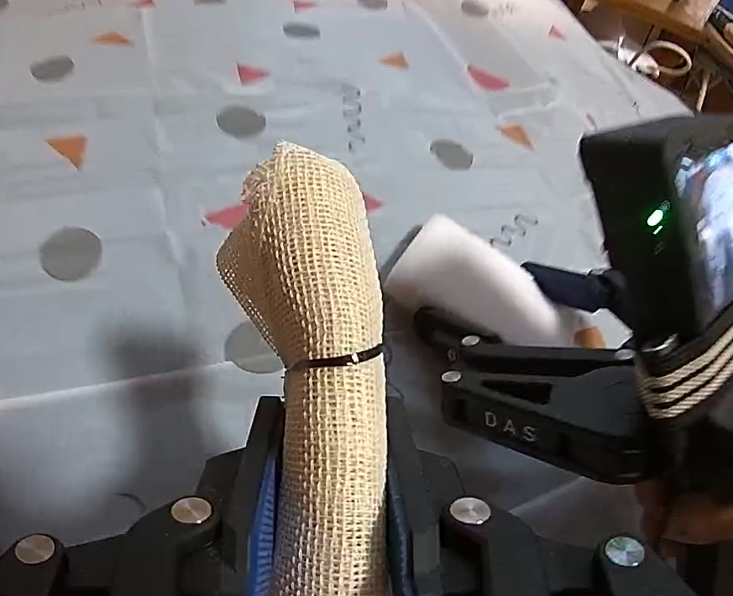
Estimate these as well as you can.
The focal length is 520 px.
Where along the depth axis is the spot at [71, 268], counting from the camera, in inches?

8.1 in from the camera.

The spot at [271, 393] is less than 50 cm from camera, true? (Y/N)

Y

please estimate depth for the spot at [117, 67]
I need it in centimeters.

29.6 cm from the camera.

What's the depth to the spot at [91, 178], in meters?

It's roughly 0.237 m from the lens.

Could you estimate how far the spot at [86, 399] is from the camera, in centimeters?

About 17.5 cm.

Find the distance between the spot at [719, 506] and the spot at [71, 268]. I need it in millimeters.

Best guess: 265 mm.

